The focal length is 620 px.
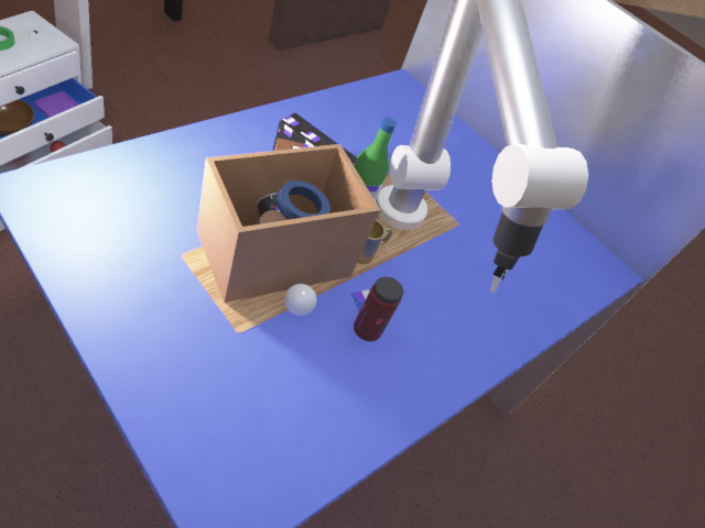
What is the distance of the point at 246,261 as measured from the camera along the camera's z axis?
118.8cm

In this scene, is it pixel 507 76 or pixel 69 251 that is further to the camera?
pixel 69 251

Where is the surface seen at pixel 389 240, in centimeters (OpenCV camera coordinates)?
(8.9, -5.7, 151.7)

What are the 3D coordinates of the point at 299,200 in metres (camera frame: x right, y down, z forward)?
(-0.123, -0.145, 1.421)

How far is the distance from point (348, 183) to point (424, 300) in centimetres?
32.6

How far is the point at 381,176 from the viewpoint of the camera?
54.30 inches

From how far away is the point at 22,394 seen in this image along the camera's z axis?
1.823 m

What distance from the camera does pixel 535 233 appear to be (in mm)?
1062

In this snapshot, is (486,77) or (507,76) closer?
(507,76)

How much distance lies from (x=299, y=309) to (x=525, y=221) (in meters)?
0.478

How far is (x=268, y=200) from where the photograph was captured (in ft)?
4.253

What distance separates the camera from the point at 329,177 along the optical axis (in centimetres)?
139.1

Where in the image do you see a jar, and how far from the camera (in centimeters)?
(378,308), 122.0 centimeters

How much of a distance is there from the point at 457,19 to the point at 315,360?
0.737 metres

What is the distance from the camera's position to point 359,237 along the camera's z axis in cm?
129.3

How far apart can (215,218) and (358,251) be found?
314 mm

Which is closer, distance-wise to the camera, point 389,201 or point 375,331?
point 375,331

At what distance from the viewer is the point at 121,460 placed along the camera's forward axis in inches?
70.36

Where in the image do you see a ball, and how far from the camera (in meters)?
[300, 299], 1.254 meters
